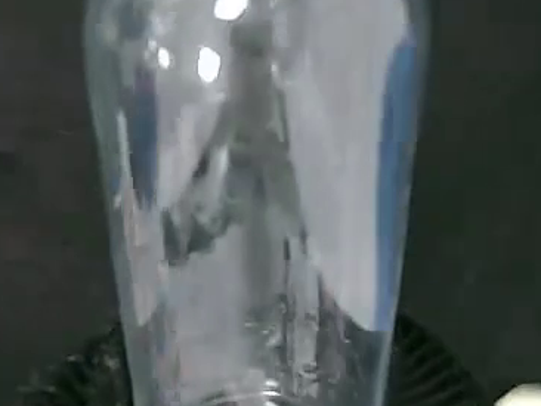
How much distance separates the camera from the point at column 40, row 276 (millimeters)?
175 millimeters
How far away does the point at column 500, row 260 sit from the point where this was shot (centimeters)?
19.6 centimeters
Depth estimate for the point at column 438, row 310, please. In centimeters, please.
19.9 centimeters
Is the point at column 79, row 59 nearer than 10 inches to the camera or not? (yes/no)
yes
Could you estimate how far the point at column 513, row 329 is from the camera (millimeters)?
205 millimeters
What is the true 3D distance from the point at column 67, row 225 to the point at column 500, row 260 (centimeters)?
12.1 centimeters
